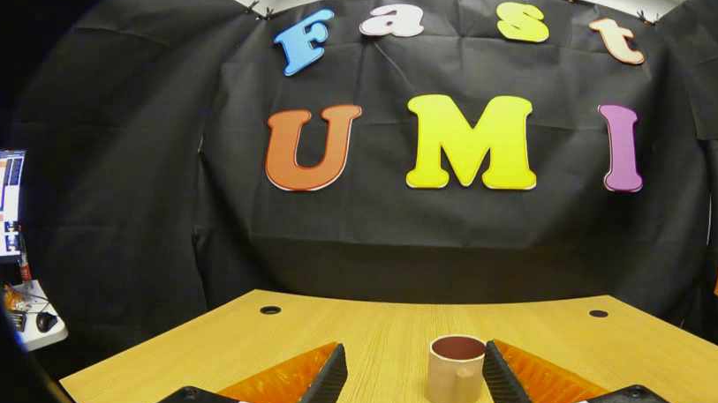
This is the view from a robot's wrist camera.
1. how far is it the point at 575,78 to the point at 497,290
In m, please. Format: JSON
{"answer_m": 0.771}
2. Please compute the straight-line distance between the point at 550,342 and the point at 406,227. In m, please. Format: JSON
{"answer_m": 0.432}
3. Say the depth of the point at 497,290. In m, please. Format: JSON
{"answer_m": 0.614}
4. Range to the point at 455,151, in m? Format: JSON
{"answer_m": 0.650}
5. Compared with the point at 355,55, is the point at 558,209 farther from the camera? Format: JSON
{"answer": false}
